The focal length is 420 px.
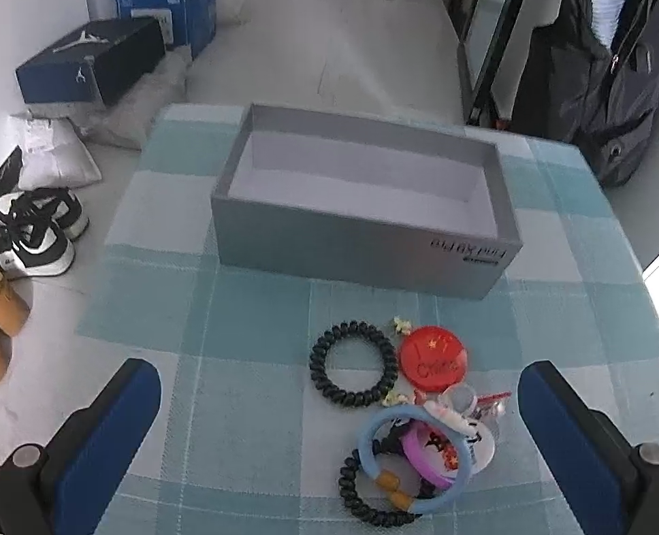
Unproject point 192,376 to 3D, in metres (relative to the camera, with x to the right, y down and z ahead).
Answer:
(-0.077, 0.062, 0.222)

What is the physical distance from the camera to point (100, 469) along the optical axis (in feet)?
0.234

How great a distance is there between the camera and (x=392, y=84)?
1250 mm

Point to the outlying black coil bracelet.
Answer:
(353,374)

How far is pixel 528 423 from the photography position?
0.319 feet

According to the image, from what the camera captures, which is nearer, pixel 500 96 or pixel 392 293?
pixel 392 293

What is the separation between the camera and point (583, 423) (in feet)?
0.245

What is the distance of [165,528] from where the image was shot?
170 millimetres

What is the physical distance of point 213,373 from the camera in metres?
0.225

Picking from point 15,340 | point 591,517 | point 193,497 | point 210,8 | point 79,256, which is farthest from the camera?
point 210,8

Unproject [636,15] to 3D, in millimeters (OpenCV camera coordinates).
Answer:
(384, -308, 345)

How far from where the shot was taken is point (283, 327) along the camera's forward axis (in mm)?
247

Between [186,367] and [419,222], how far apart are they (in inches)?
7.52

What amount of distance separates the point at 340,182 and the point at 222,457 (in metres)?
0.215

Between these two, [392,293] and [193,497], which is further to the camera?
[392,293]

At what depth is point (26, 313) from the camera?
2.100 feet

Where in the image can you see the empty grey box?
(362, 210)

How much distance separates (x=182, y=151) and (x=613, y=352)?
37.7 cm

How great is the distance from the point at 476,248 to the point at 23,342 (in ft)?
2.526
